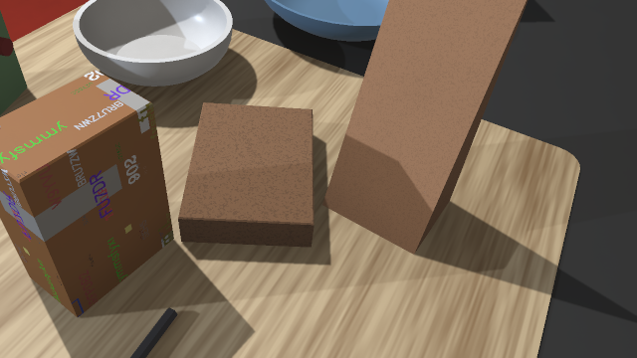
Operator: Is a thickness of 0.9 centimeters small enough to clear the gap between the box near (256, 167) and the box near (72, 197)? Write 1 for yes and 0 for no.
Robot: 0
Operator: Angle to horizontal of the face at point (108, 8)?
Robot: ~79 deg
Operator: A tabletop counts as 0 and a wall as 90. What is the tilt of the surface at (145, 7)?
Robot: ~65 deg
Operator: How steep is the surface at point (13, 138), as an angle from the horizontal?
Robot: ~0 deg
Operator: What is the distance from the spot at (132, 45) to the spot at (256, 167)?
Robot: ~18.7 centimeters
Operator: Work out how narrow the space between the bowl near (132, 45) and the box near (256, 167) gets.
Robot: ~3.0 centimeters
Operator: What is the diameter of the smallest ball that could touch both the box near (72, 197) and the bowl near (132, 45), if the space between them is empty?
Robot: ~9.6 centimeters
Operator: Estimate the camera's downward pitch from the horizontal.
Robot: ~45 deg
